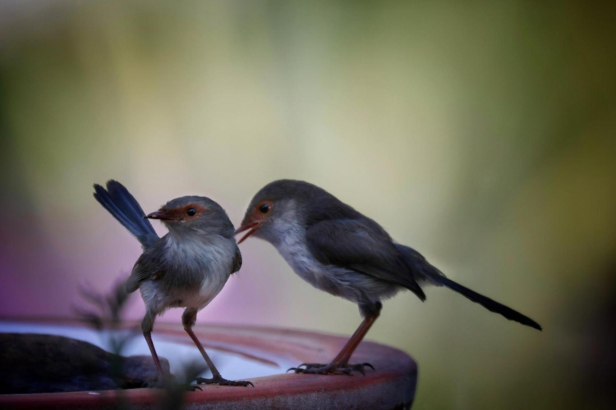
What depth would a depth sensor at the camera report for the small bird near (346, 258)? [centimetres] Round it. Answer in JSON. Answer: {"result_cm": 35}
